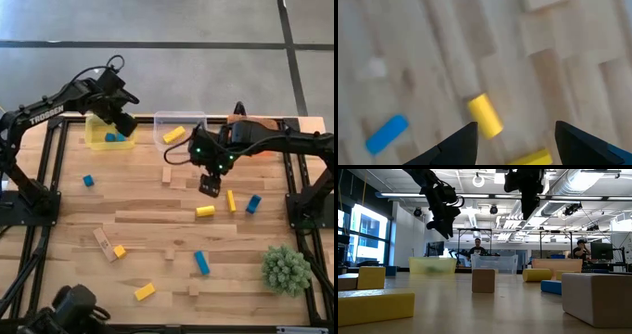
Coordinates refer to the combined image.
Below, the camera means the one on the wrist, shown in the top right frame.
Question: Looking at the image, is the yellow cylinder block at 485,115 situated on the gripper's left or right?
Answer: Left.

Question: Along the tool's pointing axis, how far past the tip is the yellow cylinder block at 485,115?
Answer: Around 14.8 cm.

